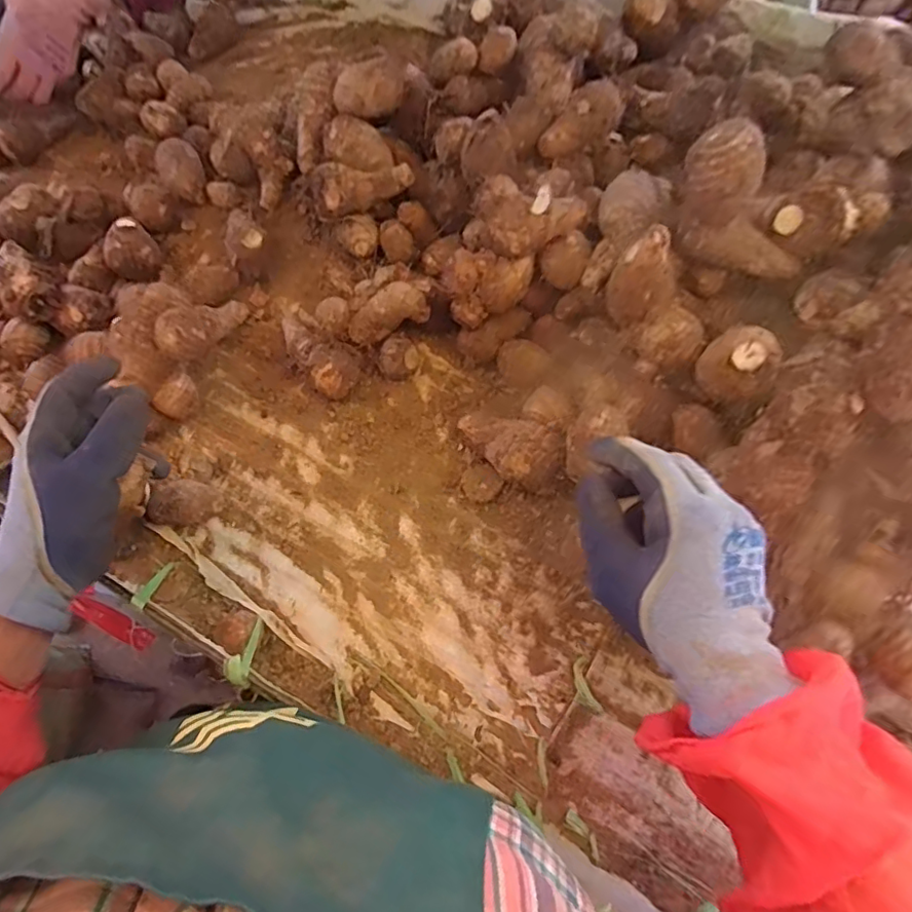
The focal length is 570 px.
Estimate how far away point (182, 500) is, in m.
0.452
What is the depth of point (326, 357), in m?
0.499
